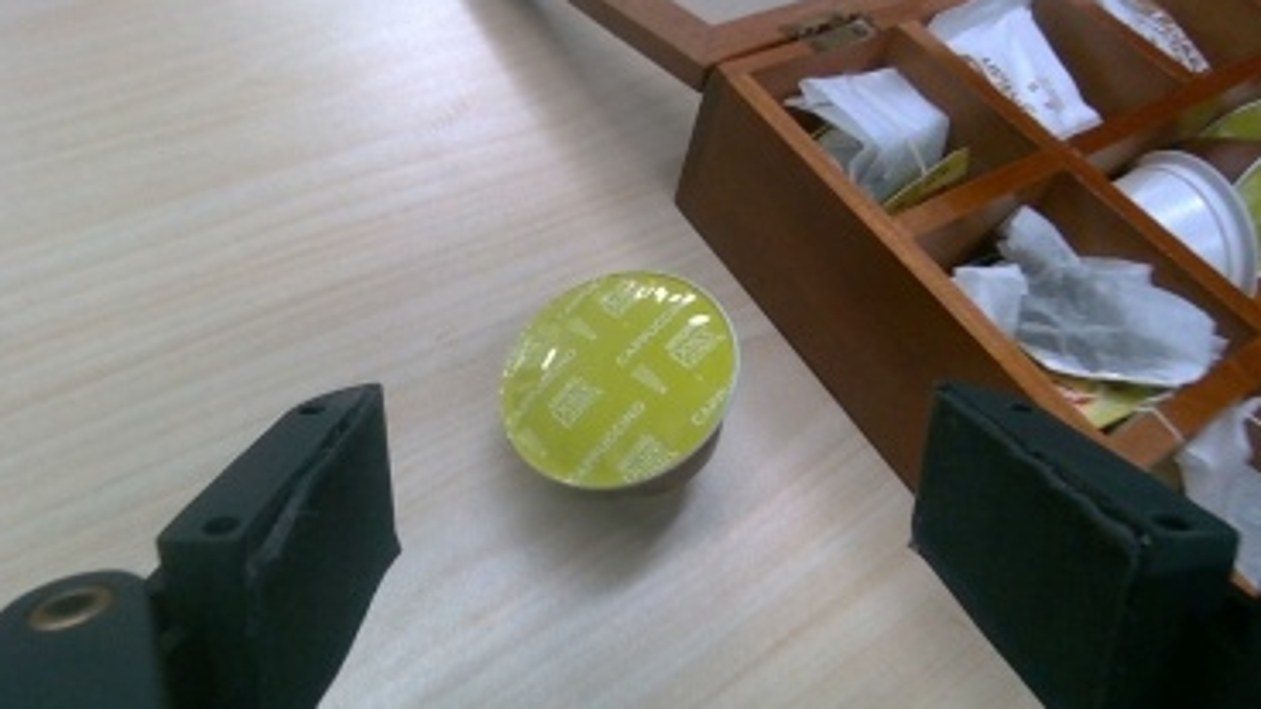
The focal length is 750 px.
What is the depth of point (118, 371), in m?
0.185
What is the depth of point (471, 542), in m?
0.173
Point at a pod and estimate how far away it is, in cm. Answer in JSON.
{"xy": [621, 381], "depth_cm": 16.1}
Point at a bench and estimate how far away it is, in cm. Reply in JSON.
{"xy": [114, 227], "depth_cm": 20.7}
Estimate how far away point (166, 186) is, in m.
0.217
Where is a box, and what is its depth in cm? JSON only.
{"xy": [813, 292], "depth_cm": 19.3}
